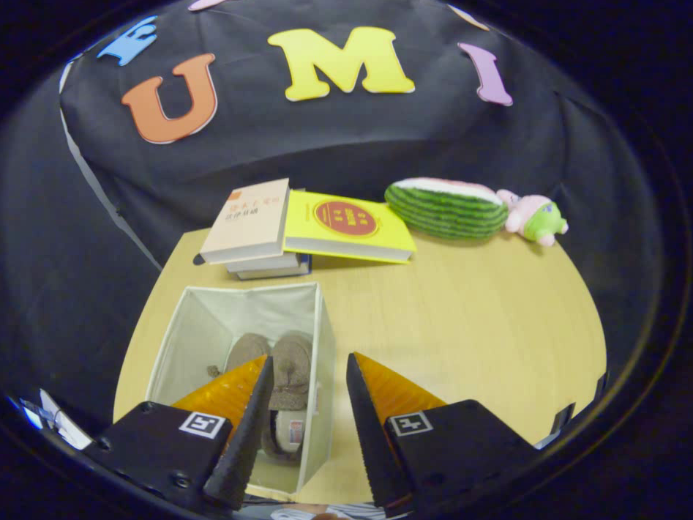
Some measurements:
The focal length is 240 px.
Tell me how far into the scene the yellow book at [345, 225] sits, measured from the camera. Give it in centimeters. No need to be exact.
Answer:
46 cm.
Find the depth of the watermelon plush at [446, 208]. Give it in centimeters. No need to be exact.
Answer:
45 cm.
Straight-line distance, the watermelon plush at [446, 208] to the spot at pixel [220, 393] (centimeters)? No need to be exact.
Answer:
49 cm.
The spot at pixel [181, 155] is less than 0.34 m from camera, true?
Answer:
No.
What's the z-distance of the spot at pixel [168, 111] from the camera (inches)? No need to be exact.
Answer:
15 in.
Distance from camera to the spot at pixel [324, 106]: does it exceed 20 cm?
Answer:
Yes.
